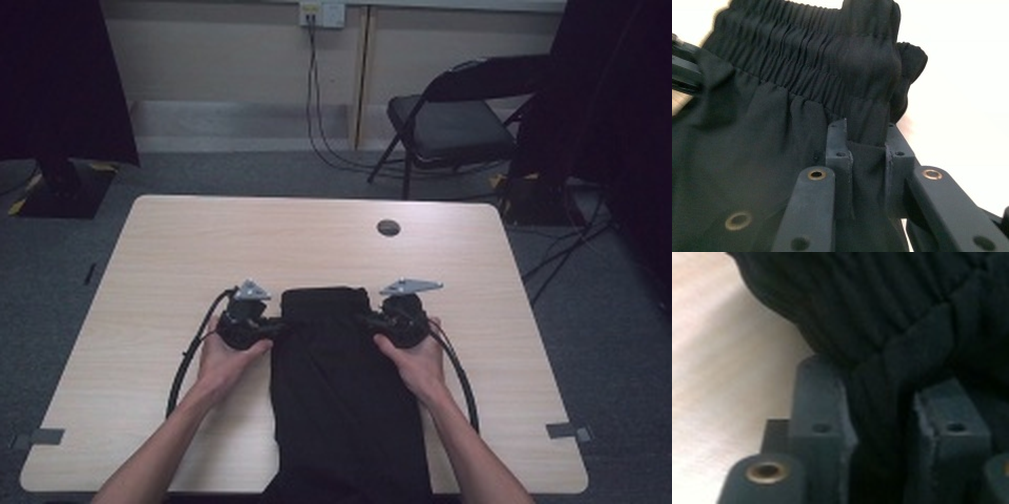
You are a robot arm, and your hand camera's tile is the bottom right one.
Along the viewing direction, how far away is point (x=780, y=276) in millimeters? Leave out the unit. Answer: 89
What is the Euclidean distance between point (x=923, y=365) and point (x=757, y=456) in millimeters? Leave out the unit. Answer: 35
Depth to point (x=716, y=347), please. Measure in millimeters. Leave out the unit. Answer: 130
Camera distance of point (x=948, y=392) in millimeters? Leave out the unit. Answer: 90
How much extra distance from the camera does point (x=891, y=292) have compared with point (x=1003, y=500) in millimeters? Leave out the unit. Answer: 22
